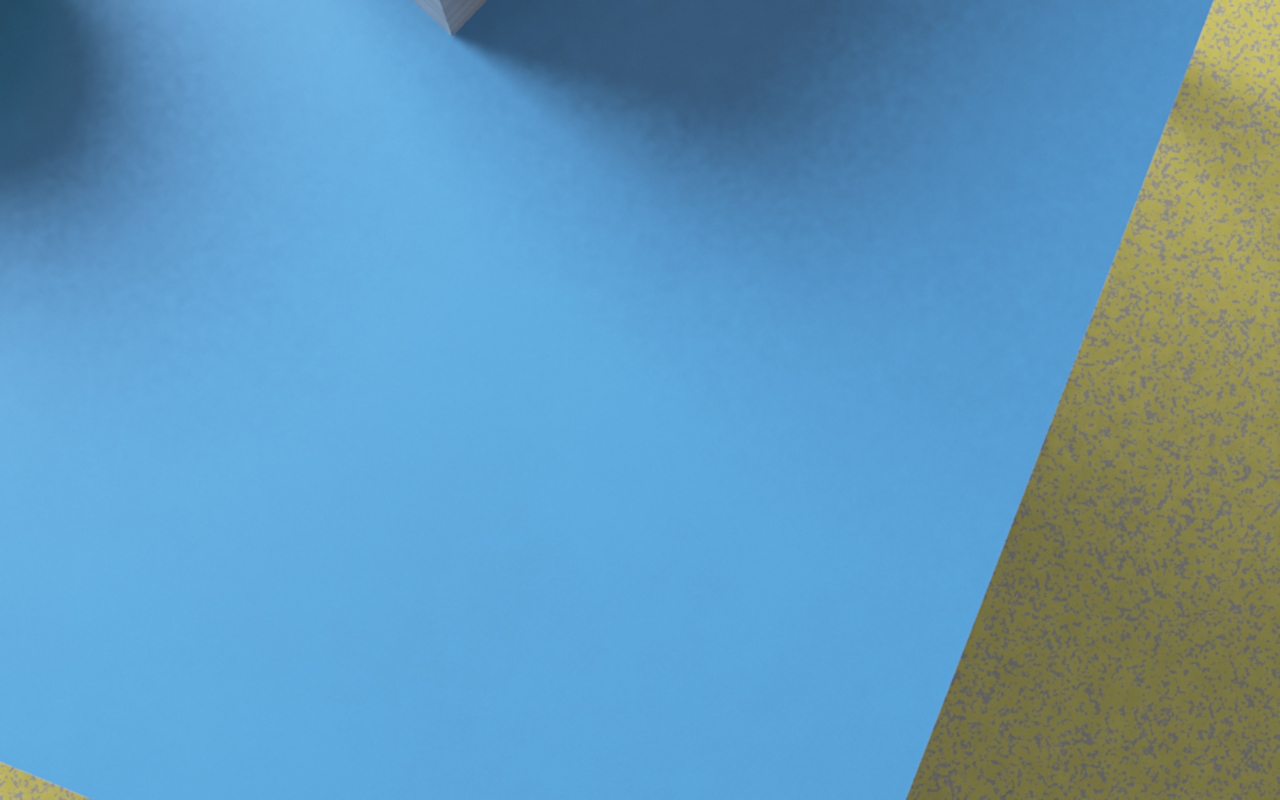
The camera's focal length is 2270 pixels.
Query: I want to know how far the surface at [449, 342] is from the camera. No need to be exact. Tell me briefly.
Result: About 43 cm from the camera.
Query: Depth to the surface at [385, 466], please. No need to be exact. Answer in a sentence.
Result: The camera is 43 cm from the surface at [385, 466].
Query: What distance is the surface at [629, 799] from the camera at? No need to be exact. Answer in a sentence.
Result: Its depth is about 42 cm.
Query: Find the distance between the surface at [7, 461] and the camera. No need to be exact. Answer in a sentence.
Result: It's roughly 43 cm from the lens.
